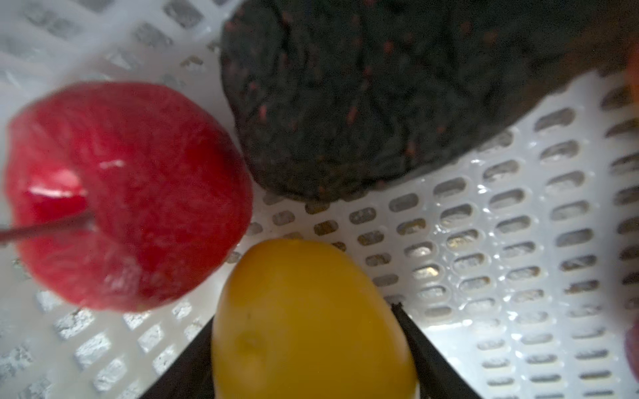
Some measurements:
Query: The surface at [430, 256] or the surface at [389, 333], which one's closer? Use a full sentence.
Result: In the comparison between the surface at [389, 333] and the surface at [430, 256], the closer to the camera is the surface at [389, 333].
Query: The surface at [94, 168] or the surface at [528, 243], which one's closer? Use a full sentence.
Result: In the comparison between the surface at [528, 243] and the surface at [94, 168], the closer to the camera is the surface at [94, 168].
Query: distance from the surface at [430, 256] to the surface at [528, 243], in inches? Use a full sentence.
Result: The segment joining the surface at [430, 256] and the surface at [528, 243] has a length of 1.3 in.
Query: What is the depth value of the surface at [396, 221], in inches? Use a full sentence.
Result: The distance between the lens and the surface at [396, 221] is 3.4 in.
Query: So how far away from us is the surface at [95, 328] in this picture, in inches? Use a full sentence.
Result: Along the camera's viewing axis, the surface at [95, 328] is 2.9 in out.
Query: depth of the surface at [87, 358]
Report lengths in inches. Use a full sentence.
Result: The photo places the surface at [87, 358] at a depth of 2.8 in.
